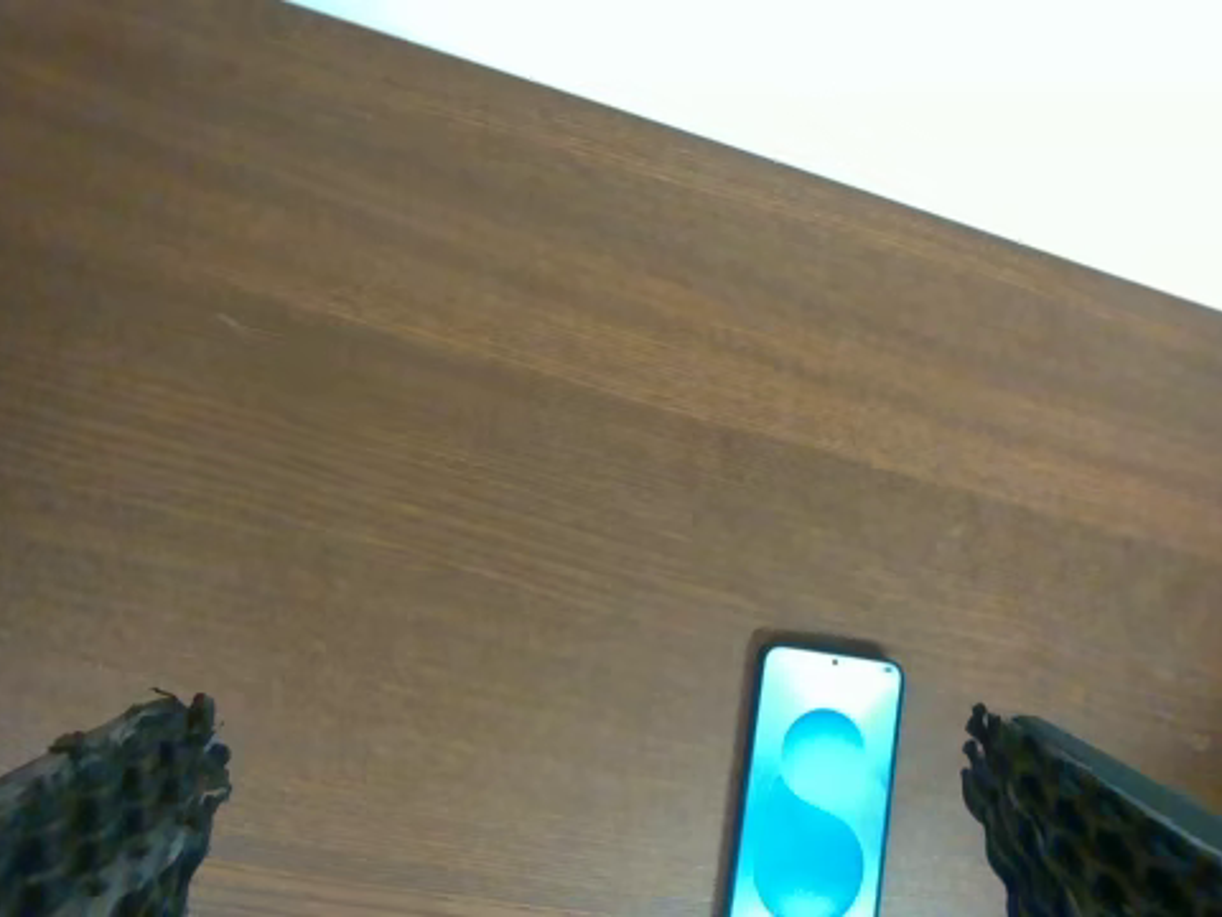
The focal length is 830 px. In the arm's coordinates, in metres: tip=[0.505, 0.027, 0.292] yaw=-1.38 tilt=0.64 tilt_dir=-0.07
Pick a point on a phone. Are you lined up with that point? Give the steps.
Phone: pixel (828, 691)
Spot straight below the gripper: (485, 630)
Error right in the image ≈ 0.170 m
Error up in the image ≈ -0.029 m
Image right, in the arm's axes = (cos(yaw), sin(yaw)) = (cos(-1.38), sin(-1.38)) = (0.190, -0.982)
Image up, in the arm's axes = (-sin(yaw), cos(yaw)) = (0.982, 0.190)
Move = error right · image right + error up · image up = 0.170 · (0.190, -0.982) + (-0.029) · (0.982, 0.190) = (0.004, -0.172) m
Goal = tip + move = (0.505, 0.027) + (0.004, -0.172) = (0.509, -0.145) m
Length of the move = √(0.004² + (-0.172)²) = 0.172 m
Lined up (within 0.02 m)? 0.172 ≥ 0.02, so no
